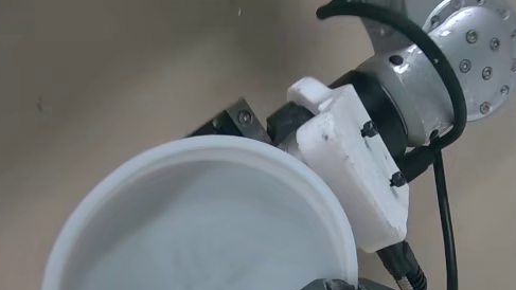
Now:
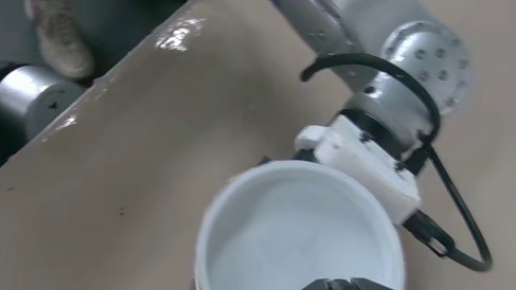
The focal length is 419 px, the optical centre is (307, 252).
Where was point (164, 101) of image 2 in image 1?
out of view
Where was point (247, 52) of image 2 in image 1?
out of view
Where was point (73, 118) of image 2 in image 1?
out of view
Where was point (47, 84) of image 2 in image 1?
out of view
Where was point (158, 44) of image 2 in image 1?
out of view
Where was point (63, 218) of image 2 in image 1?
out of view
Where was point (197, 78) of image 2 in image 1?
out of view
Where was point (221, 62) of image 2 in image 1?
out of view
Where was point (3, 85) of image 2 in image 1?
out of view
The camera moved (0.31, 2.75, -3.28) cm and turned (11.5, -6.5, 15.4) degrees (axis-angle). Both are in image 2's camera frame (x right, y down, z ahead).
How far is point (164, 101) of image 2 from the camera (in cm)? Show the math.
Match in image 1: out of view, so can't triangulate
Depth: about 27.7 cm
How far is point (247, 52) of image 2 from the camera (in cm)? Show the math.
Match in image 1: out of view, so can't triangulate
Depth: about 31.1 cm
